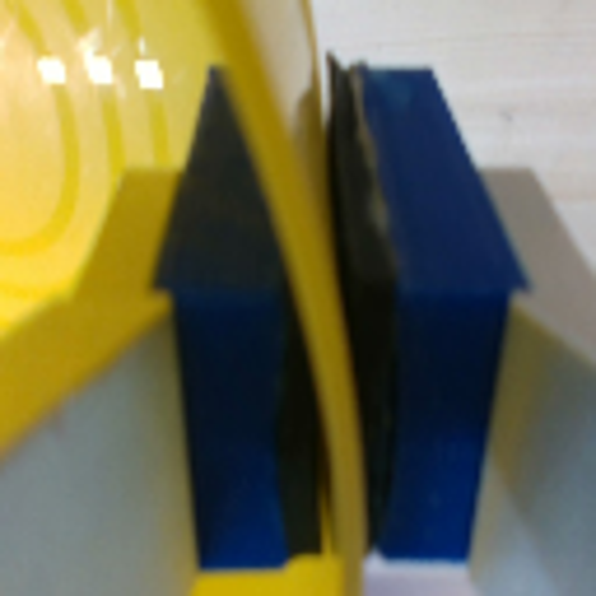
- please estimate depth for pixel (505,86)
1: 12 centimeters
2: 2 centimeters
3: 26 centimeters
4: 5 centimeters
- 3: 26 centimeters
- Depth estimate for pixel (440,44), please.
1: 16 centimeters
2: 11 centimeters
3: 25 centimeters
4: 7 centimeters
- 3: 25 centimeters
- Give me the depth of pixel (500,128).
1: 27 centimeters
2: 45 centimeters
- 1: 27 centimeters
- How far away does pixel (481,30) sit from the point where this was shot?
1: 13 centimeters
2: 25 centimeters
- 2: 25 centimeters
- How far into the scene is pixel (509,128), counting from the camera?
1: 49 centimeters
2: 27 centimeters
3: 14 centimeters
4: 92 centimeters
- 2: 27 centimeters
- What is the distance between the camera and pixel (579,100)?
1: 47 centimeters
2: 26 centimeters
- 2: 26 centimeters
